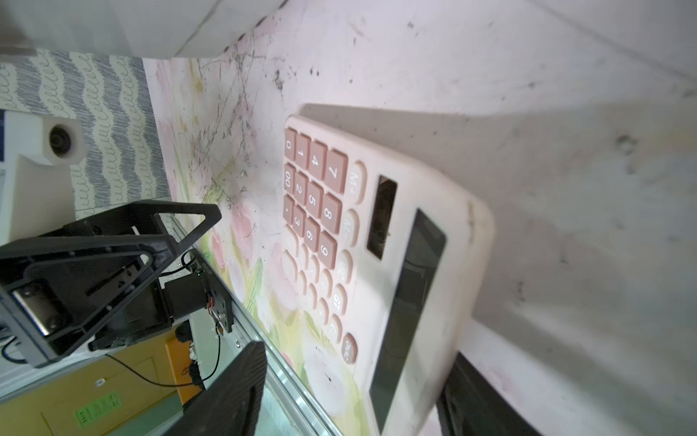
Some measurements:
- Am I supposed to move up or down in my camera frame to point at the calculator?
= up
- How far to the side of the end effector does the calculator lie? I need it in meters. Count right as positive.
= 0.016
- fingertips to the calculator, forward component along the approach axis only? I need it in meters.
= 0.021
